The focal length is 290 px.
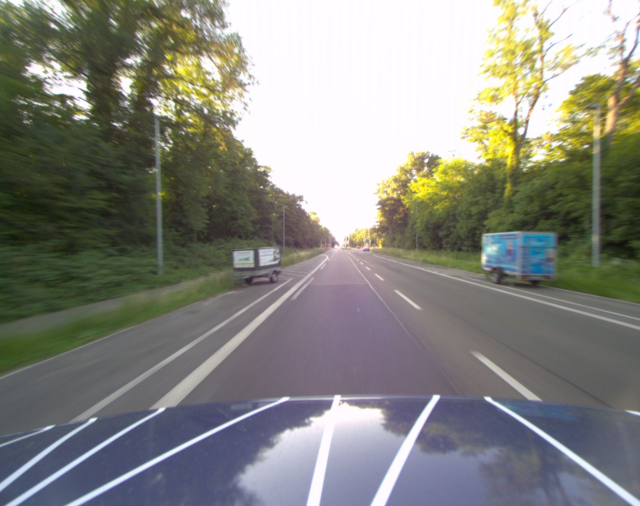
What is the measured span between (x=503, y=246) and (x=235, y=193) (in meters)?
34.8

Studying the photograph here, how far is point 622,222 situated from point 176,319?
68.2 ft

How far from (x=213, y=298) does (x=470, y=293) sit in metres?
9.01

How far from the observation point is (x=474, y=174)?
112 ft

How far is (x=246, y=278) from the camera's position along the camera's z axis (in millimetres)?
12373

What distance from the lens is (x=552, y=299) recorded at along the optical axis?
8.72 metres

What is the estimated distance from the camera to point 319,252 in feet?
188

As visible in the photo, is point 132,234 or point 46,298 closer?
point 46,298

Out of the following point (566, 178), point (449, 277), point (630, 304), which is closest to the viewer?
point (630, 304)

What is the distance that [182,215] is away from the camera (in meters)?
26.6

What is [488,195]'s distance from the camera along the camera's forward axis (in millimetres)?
26947

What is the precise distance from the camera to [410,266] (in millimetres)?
22830

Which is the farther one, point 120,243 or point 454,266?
point 454,266

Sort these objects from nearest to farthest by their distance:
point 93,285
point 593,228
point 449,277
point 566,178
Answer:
1. point 93,285
2. point 449,277
3. point 593,228
4. point 566,178

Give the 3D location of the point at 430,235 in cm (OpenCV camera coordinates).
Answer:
(1503, -235, 3830)

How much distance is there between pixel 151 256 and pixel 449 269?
18.7 m

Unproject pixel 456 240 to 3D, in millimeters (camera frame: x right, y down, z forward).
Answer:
(15451, -1411, 31906)

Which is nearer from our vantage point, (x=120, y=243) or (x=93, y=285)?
(x=93, y=285)

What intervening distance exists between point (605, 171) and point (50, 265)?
2613 centimetres

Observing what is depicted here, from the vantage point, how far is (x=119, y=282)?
11815mm

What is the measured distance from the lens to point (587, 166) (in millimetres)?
17492

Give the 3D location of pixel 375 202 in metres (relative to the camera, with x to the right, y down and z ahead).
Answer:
(12.35, -11.01, 62.76)

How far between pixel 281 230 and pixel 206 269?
39.1 m
